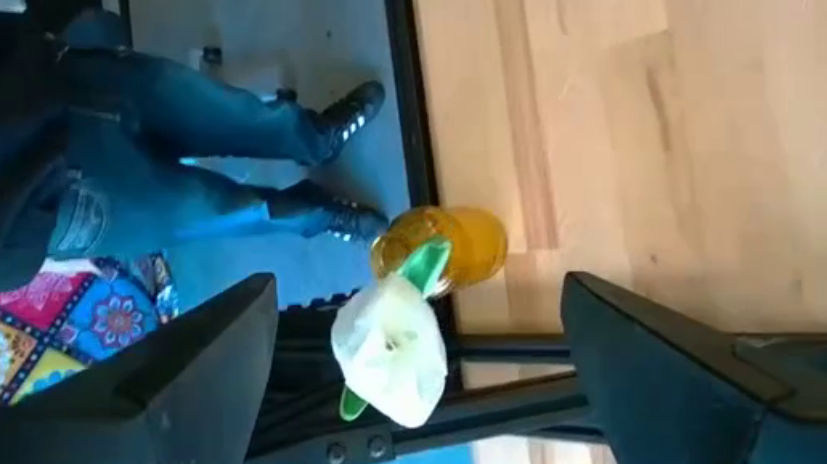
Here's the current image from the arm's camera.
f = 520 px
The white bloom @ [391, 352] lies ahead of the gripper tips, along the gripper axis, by 1.1 inches.
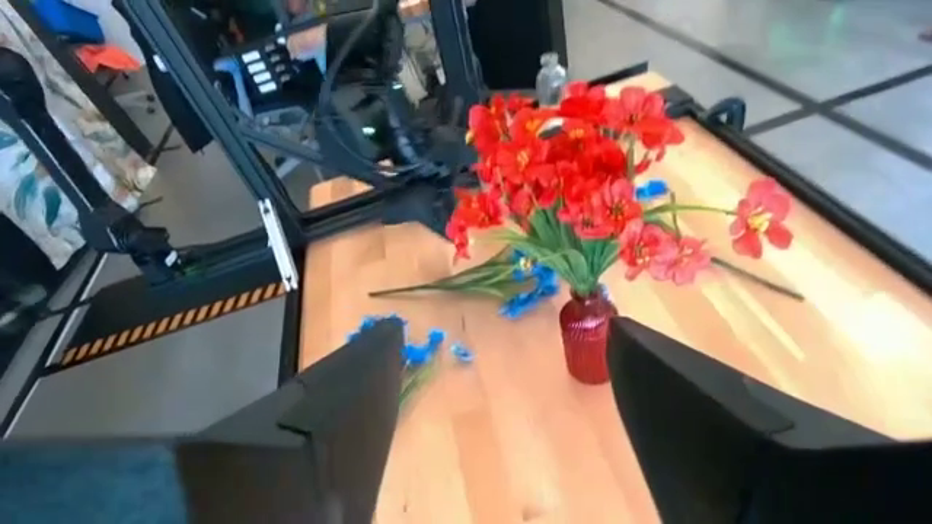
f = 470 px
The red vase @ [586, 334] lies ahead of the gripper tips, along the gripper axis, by 12.3 inches.
